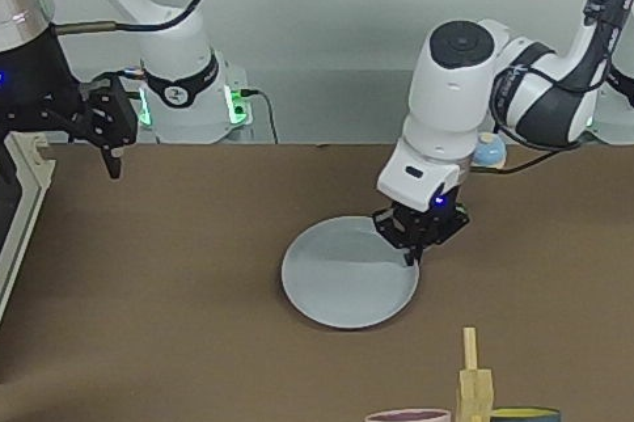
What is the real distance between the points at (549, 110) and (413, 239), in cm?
26.6
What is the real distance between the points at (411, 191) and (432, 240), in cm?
17.7
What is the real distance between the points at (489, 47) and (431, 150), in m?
0.131
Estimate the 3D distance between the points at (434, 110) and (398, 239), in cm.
23.2
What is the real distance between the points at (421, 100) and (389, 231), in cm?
21.8
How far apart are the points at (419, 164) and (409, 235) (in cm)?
14.5
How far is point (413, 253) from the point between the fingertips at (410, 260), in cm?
2.7
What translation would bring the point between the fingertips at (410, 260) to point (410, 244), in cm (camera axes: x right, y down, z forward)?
0.1, -1.9, -4.8
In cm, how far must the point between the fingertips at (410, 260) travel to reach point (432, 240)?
5.6
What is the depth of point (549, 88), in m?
0.873
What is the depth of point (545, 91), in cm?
87.4
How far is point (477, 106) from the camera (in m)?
0.861
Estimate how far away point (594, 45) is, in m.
0.862
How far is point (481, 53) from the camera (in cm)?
82.6
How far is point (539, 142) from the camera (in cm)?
90.4
